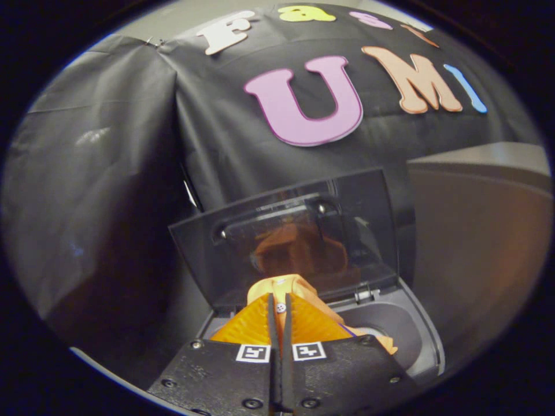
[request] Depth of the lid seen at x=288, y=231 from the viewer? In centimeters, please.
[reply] about 26.0 centimeters
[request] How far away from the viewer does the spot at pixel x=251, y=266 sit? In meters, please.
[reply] about 0.277 meters
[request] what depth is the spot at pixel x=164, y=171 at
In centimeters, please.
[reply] about 38.6 centimeters
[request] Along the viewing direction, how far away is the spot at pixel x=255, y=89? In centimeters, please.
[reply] about 43.5 centimeters
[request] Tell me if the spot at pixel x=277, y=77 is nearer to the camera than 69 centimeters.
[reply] yes
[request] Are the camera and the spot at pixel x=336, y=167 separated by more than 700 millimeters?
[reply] no
